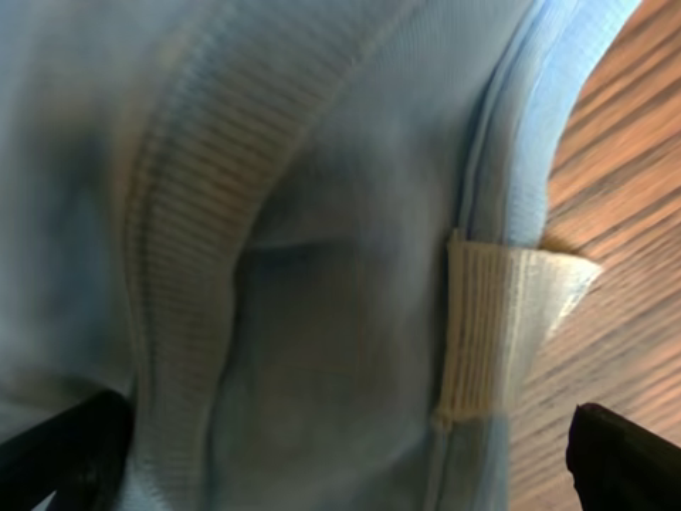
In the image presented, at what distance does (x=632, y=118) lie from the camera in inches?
3.44

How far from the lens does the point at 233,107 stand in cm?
8.0

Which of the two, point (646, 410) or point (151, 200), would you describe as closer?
point (151, 200)

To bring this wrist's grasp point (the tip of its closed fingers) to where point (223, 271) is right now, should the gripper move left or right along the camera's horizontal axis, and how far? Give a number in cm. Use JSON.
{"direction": "left", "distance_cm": 2.4}

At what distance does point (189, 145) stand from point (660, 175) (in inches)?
3.63

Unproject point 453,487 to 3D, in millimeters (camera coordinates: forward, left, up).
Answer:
(109, -27, -56)

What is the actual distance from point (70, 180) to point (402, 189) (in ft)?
0.210

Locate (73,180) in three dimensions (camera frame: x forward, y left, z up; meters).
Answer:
(0.090, 0.052, 0.014)

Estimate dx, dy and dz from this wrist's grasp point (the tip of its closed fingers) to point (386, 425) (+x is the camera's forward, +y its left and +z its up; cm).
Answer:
(0.5, -0.8, -0.3)

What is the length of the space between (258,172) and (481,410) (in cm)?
7.1

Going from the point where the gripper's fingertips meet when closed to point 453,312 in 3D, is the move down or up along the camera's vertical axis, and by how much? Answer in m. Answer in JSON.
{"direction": "up", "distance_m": 0.022}

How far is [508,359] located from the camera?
3.91 inches

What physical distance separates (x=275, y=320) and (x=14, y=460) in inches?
1.84

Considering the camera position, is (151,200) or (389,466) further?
(389,466)

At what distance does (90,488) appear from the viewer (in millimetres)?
84

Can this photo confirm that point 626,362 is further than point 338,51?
Yes

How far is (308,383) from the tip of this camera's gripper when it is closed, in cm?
1.1

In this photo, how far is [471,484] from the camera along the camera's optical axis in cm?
10.8

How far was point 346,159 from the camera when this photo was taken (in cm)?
8.4

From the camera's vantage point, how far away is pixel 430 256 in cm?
9.2

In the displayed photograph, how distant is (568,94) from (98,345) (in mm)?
107

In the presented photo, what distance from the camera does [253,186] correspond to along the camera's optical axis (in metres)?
0.084

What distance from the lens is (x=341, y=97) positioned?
0.080 meters

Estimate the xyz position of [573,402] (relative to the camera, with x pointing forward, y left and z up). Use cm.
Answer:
(11.1, -5.8, -3.6)

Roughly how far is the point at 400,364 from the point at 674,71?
0.077 meters
